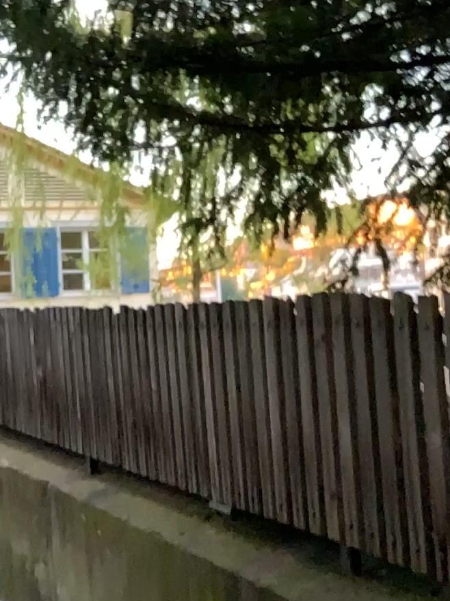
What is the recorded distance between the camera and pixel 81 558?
3931 millimetres

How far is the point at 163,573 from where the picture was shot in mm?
3254

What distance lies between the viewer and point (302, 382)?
2674 mm

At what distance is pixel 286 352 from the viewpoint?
2.74m

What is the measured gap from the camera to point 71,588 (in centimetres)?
403

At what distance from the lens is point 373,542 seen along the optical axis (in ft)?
7.93

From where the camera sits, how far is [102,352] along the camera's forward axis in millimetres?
3909

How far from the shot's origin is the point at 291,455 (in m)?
2.74
